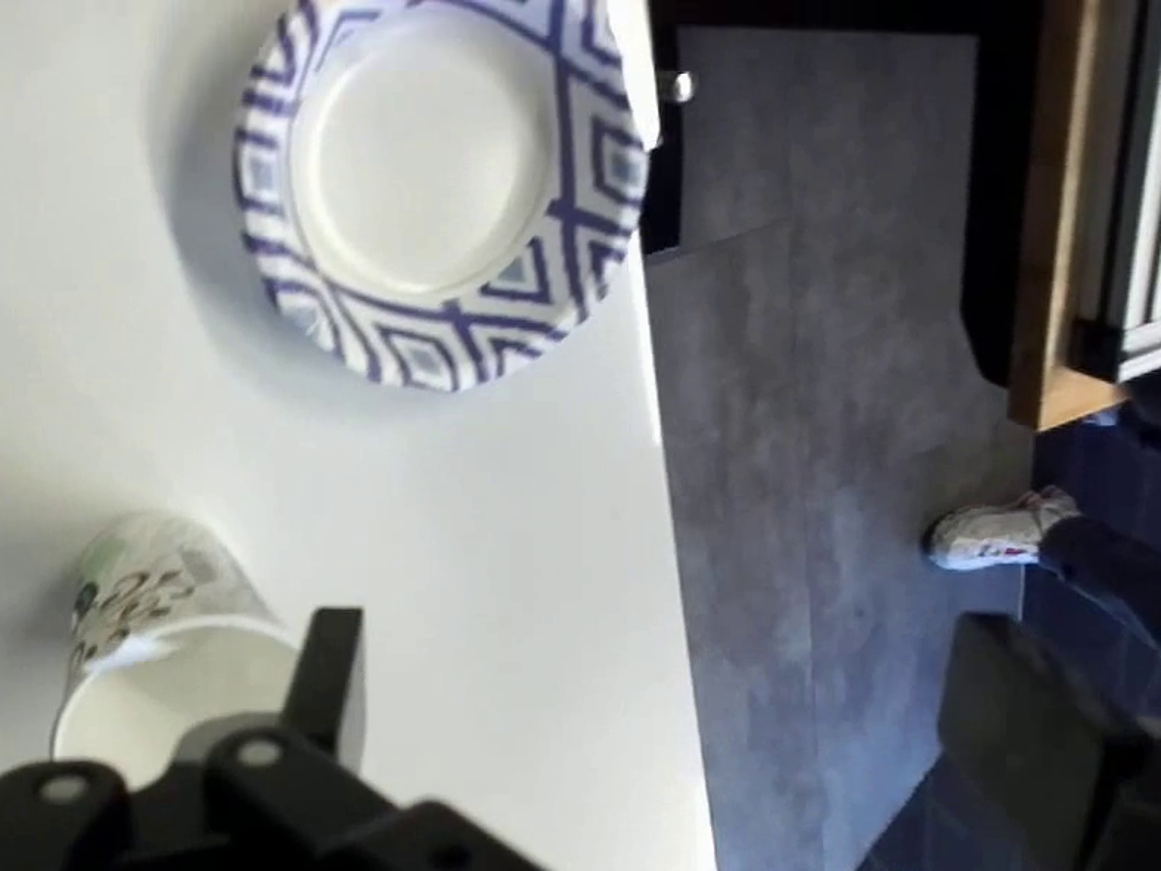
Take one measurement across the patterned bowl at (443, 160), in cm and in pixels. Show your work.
True size ≈ 14.8 cm
Edges: (238, 195), (642, 195)
Size in the image = 642 - 238 = 404 px
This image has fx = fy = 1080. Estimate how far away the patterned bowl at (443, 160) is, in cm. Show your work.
Distance = focal length × true size / size in the image = 1080 × 14.8 / 404 = 39.6 cm
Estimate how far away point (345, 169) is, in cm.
39.2
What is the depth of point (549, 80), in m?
0.40
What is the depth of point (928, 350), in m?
1.80
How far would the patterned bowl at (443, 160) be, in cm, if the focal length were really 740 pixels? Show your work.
Distance = focal length × true size / size in the image = 740 × 14.8 / 404 = 27.1 cm
